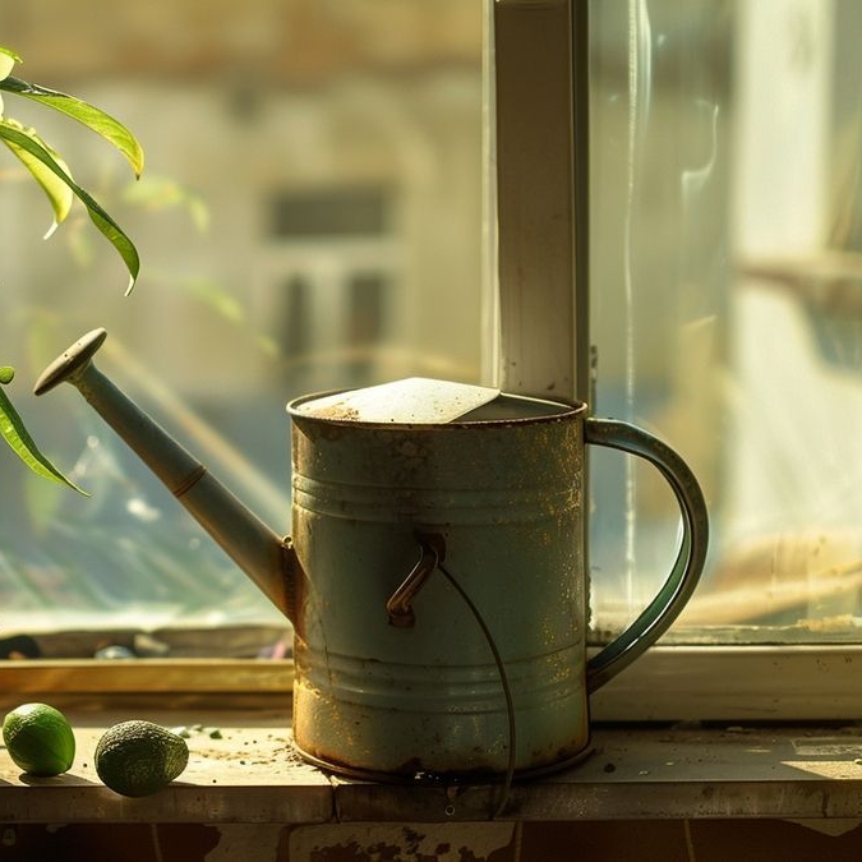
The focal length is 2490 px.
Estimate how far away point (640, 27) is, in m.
1.526
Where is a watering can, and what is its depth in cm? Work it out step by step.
Position in the image: (425, 570)
Opposite edges: (44, 372), (623, 665)
Size in the image = sqrt((623 - 44)^2 + (665 - 372)^2) = 649 px
True size: about 37.6 cm
Depth = focal length * true size / size in the image = 2490 * 37.6 / 649 = 144.3 cm
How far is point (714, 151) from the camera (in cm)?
153.6
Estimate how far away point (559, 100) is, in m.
1.513
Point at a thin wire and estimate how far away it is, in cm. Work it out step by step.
Position in the image: (501, 680)
Opposite edges: (442, 563), (503, 809)
Size in the image = sqrt((503 - 442)^2 + (809 - 563)^2) = 253 px
True size: about 14.4 cm
Depth = focal length * true size / size in the image = 2490 * 14.4 / 253 = 141.7 cm
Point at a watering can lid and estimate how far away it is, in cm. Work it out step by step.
Position in the image: (401, 402)
Opposite edges: (296, 409), (497, 396)
Size in the image = sqrt((497 - 296)^2 + (409 - 396)^2) = 201 px
True size: about 11.7 cm
Depth = focal length * true size / size in the image = 2490 * 11.7 / 201 = 144.9 cm
